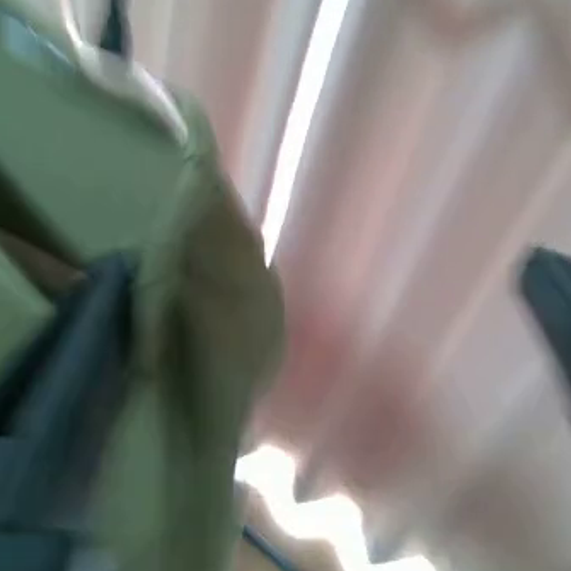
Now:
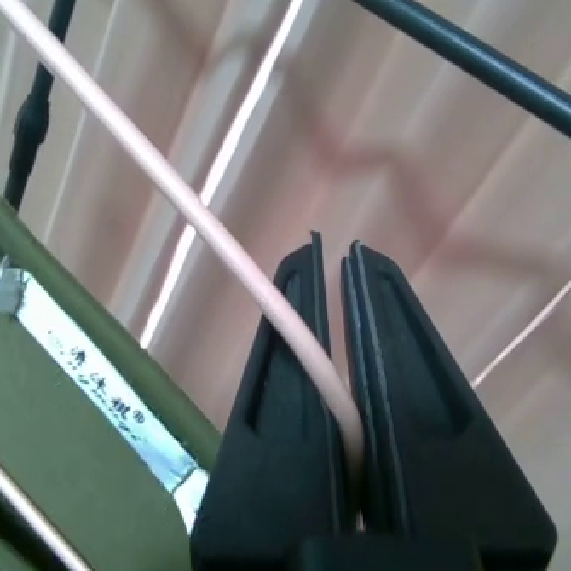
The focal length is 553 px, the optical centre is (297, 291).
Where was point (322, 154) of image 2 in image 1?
[432, 18]
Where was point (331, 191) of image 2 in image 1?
[447, 63]
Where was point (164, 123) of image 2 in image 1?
[244, 22]
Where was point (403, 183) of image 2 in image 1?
[537, 32]
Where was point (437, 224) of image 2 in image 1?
out of view
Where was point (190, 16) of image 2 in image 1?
out of view
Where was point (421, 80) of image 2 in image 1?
out of view
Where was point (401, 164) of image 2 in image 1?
[533, 8]
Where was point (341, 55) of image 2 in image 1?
out of view
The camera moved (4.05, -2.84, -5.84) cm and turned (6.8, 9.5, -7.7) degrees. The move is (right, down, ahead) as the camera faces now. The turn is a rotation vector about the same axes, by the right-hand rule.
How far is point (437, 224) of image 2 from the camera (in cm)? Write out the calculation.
In image 1: out of view, so can't triangulate
Estimated depth: about 60.4 cm
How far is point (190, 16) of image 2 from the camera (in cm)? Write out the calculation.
In image 1: out of view, so can't triangulate
Estimated depth: about 60.7 cm
